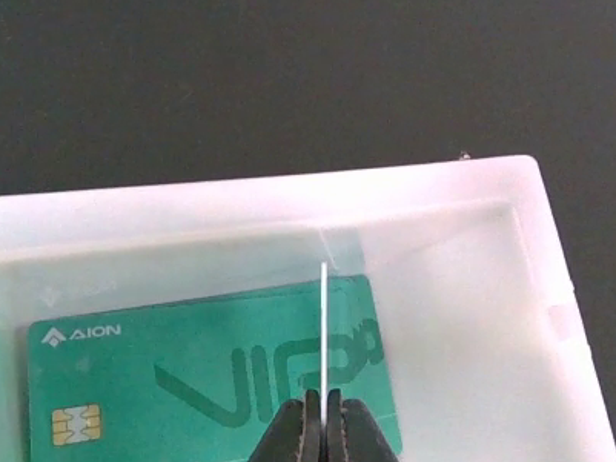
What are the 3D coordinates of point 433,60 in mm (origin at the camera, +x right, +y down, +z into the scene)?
(48, -65, 229)

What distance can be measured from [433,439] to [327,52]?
134 mm

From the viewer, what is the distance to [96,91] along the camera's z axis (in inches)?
7.34

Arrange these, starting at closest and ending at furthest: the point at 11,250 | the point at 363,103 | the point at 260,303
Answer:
1. the point at 11,250
2. the point at 260,303
3. the point at 363,103

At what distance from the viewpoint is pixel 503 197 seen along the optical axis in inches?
4.81

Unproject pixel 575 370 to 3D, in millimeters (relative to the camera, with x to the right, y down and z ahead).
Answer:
(52, 27, 116)

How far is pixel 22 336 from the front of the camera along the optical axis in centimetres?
15.1

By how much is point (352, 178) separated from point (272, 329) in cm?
7.1

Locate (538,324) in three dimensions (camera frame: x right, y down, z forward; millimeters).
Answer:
(46, 19, 119)

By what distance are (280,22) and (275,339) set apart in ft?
0.372

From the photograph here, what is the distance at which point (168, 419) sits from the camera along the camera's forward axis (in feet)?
0.512

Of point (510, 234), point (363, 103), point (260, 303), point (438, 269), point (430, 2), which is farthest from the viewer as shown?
point (430, 2)

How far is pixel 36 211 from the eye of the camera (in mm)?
93

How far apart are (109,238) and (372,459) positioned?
53 millimetres

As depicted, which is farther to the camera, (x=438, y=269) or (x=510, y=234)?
(x=438, y=269)

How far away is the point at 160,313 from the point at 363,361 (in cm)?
5.9

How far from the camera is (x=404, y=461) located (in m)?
0.173

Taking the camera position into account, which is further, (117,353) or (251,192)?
(117,353)

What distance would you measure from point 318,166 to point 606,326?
0.397ft

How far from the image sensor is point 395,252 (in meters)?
0.154

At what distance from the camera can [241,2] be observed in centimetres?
21.1

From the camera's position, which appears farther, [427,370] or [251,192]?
[427,370]

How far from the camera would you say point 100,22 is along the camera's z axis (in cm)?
19.3
